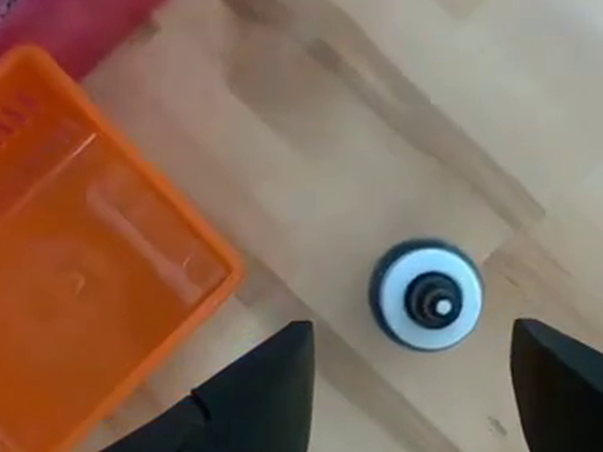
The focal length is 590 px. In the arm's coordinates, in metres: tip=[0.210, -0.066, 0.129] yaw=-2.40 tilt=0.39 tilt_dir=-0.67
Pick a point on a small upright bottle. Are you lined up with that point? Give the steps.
Small upright bottle: at (424, 296)
Spot straight below the gripper: (421, 326)
Error right in the picture ≈ 0.000 m
Error up in the picture ≈ 0.008 m
Picture right, in the arm's axes = (cos(yaw), sin(yaw)) = (cos(-2.40), sin(-2.40)) = (-0.737, -0.675)
Picture up, in the arm's axes = (-sin(yaw), cos(yaw)) = (0.675, -0.737)
Move = error right * picture right + error up * picture up = 0.000 * (-0.737, -0.675) + 0.008 * (0.675, -0.737) = (0.005, -0.006) m
New position = tip + move = (0.210, -0.066) + (0.005, -0.006) = (0.215, -0.072) m
Distance to move = sqrt(0.005^2 + (-0.006)^2) = 0.008 m
Lined up (within 0.02 m)? 0.008 < 0.02, so yes
